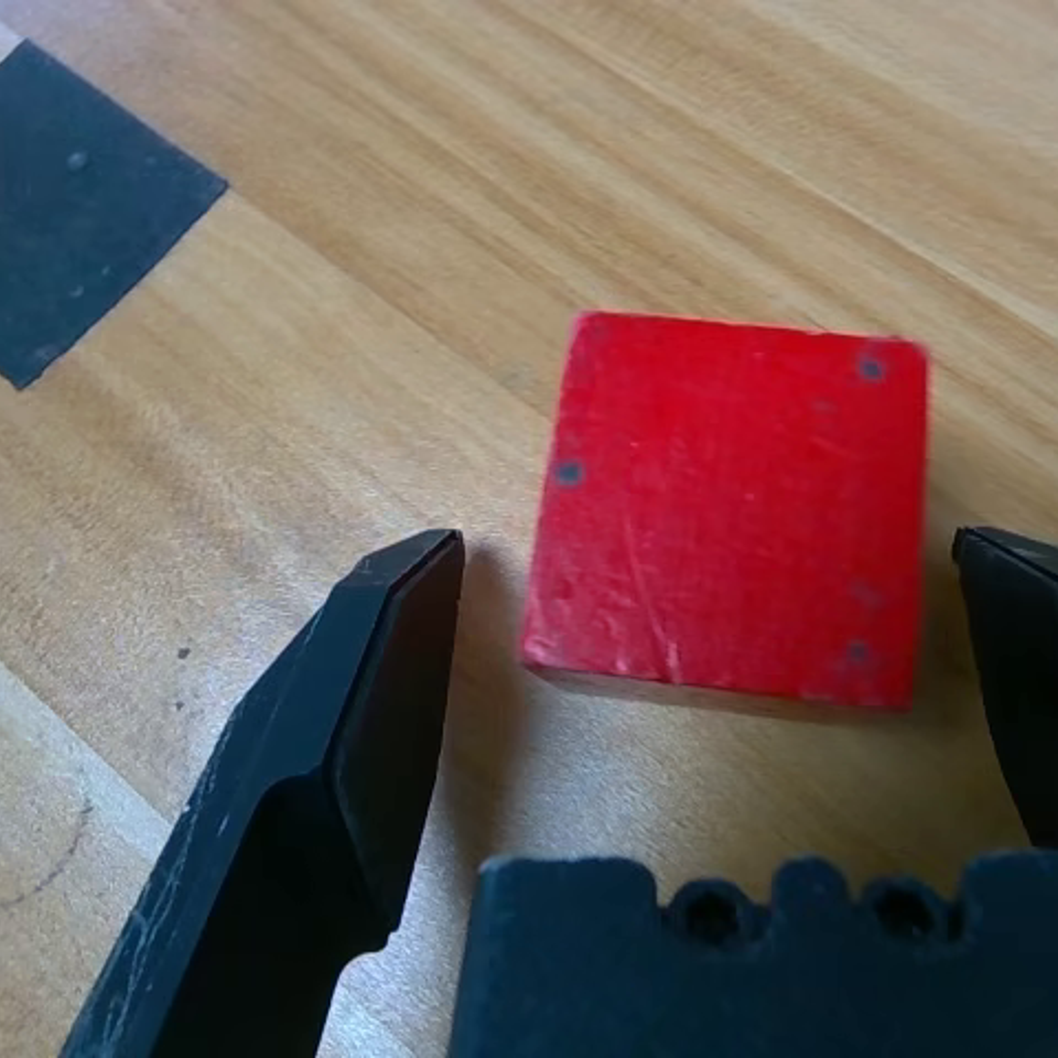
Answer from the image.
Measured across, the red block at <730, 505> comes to 0.045 metres.
